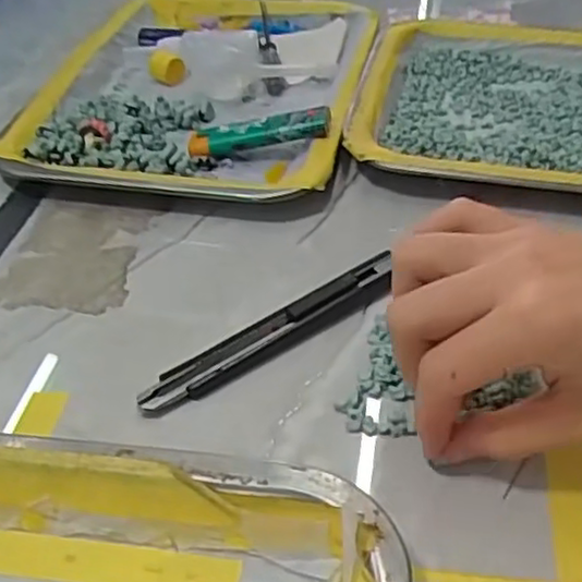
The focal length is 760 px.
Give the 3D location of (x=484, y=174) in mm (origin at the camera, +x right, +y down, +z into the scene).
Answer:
(101, -60, 392)

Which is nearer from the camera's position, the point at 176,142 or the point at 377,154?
the point at 377,154

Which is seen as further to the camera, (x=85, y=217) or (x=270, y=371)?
(x=85, y=217)

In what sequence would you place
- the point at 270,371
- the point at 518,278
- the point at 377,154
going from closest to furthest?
the point at 518,278 < the point at 270,371 < the point at 377,154

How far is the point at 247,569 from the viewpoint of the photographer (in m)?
0.243

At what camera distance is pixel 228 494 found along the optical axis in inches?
9.78

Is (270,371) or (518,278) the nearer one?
(518,278)

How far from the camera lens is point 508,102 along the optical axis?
0.487 meters

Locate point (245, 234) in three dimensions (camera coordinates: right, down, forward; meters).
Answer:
(-0.023, -0.029, 0.393)

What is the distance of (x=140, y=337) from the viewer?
0.335 metres

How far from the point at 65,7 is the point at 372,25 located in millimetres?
278

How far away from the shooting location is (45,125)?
1.499ft

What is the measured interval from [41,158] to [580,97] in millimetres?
337

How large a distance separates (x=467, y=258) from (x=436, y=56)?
0.320 m

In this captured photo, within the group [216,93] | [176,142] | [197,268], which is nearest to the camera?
[197,268]

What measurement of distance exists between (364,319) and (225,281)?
7.2 centimetres

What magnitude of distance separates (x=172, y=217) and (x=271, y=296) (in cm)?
9.0

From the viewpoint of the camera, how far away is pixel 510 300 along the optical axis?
0.749 ft

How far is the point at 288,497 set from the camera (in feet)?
0.806

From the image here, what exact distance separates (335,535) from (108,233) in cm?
22.1

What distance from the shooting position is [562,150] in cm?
43.1

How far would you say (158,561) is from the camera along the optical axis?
9.70 inches

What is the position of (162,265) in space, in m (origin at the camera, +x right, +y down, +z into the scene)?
(-0.062, -0.012, 0.374)
